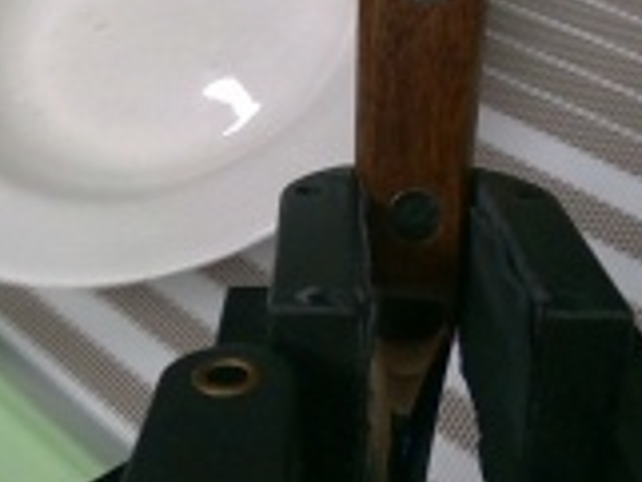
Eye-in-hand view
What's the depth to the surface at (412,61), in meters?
I'd estimate 0.080 m.
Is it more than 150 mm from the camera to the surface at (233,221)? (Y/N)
Y
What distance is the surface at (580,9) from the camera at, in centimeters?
Maybe 27.2 cm.
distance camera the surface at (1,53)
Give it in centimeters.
30.1 cm.
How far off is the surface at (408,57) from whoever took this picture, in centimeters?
Looks like 8.0 cm.
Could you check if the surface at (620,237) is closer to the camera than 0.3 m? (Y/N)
Y
